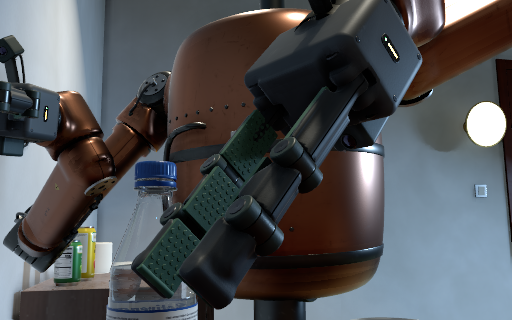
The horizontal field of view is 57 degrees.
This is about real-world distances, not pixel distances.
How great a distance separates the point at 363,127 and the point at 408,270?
2.85 meters

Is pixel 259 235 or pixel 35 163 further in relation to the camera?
pixel 35 163

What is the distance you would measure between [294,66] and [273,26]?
0.50 m

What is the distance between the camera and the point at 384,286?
287.7 centimetres

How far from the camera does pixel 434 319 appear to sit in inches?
114.63

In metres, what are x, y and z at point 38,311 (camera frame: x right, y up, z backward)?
(-0.506, -0.352, -1.099)

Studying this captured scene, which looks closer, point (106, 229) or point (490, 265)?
point (106, 229)

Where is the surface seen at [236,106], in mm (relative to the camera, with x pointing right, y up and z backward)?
(-31, 84, -742)

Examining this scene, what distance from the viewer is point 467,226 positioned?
305.1 cm

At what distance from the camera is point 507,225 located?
311.2cm

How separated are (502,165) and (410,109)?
745 millimetres

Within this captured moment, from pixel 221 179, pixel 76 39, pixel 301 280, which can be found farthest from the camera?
pixel 76 39

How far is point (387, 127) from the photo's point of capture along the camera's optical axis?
9.966 ft

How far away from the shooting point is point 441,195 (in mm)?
3045

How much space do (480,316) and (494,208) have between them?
2.288ft

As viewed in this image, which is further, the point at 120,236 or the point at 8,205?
the point at 120,236

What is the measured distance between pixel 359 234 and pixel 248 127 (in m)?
0.50

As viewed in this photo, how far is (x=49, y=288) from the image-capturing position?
114.9 centimetres

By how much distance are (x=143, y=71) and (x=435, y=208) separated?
2.00 meters

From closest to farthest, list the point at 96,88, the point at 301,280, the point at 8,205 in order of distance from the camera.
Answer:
1. the point at 301,280
2. the point at 8,205
3. the point at 96,88

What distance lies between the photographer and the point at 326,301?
2.79 m

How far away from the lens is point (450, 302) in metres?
2.95

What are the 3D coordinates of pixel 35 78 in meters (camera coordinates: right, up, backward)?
(-0.584, 0.216, -1.252)
